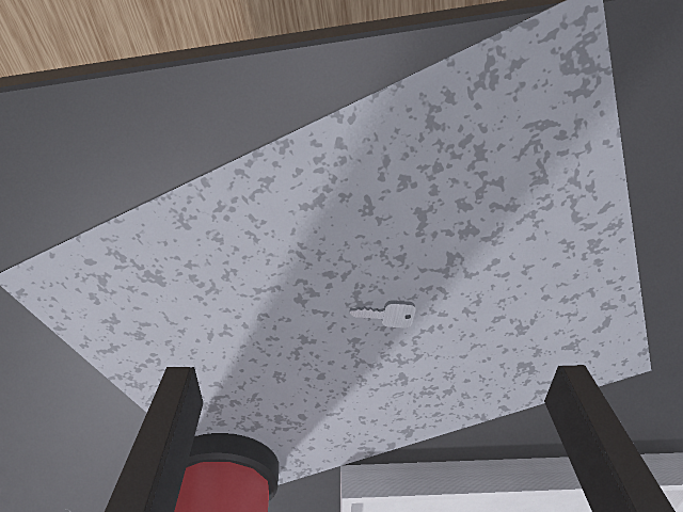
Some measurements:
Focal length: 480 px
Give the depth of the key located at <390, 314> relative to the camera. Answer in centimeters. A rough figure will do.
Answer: 30 centimeters
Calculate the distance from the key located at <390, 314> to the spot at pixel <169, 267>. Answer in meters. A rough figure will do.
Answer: 0.14 meters
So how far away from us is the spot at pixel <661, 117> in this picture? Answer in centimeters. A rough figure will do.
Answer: 24 centimeters
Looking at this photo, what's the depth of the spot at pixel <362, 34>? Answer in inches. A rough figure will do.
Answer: 8 inches
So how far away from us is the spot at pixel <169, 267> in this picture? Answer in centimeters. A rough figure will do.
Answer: 28 centimeters
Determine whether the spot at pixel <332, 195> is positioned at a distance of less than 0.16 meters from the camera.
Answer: No
